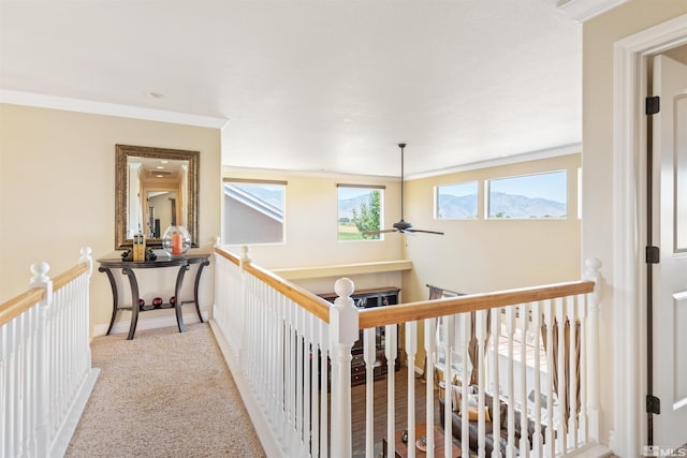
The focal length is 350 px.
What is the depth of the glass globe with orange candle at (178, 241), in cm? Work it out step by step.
Endpoints: (176, 225), (176, 255)
True size ≈ 29.3 cm
Apparent size = 255 − 225 = 30 px
Depth = focal length × true size / apparent size = 350 × 29.3 / 30 = 341.8 cm
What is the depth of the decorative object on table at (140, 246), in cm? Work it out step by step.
Endpoints: (139, 231), (139, 262)
True size ≈ 28.3 cm
Apparent size = 262 − 231 = 31 px
Depth = focal length × true size / apparent size = 350 × 28.3 / 31 = 319.5 cm
